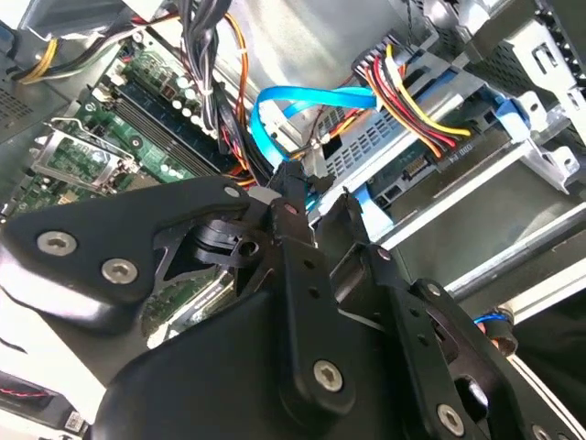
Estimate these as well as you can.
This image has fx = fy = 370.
* **distance camera to pixel x=573, y=272:** 17 in.
* **distance camera to pixel x=55, y=48:** 10 in.
* **distance camera to pixel x=86, y=367:** 2 in.
* **distance camera to pixel x=240, y=192:** 4 in.
* **distance camera to pixel x=369, y=313:** 4 in.
* **distance camera to pixel x=37, y=48:** 11 in.
* **viewer distance to pixel x=135, y=121:** 11 in.
